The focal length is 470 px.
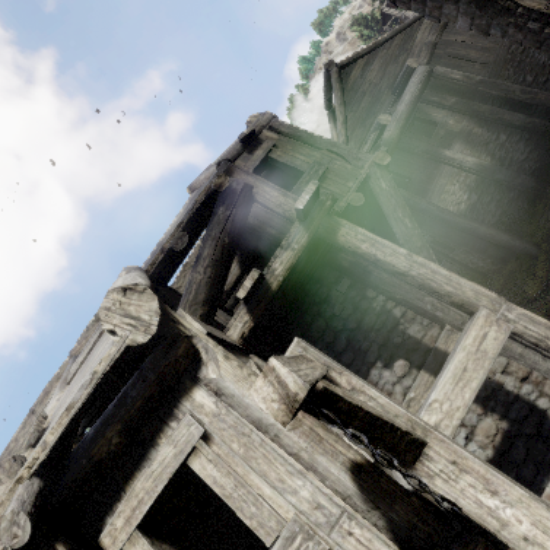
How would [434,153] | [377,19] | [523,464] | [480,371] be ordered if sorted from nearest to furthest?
[480,371] < [523,464] < [434,153] < [377,19]

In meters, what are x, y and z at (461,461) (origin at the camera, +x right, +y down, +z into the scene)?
(1.01, 1.01, 3.02)

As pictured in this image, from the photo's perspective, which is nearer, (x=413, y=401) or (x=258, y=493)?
(x=258, y=493)

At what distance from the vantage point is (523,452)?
27.7ft

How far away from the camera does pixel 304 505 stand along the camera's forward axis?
4.29 metres

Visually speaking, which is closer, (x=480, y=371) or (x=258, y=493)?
(x=258, y=493)

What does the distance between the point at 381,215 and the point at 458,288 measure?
402 cm

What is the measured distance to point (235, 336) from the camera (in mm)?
7071

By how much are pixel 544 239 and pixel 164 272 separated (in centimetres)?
1127

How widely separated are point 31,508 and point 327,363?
256 cm

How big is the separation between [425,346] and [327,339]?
65.1 inches

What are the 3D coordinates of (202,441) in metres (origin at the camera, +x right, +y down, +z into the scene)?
(-0.70, 1.49, 4.48)

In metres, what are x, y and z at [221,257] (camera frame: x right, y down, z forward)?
(-0.88, -0.30, 7.35)

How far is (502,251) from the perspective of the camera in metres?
16.7

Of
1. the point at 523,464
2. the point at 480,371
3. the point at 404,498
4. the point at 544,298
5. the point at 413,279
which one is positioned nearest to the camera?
the point at 404,498

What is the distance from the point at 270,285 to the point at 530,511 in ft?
15.1

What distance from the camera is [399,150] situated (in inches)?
718

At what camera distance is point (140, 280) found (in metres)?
4.58

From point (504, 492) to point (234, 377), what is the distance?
226 cm

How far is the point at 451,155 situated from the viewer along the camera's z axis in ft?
57.3

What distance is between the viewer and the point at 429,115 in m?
18.1

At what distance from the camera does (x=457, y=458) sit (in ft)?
9.94

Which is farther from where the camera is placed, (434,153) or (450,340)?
(434,153)
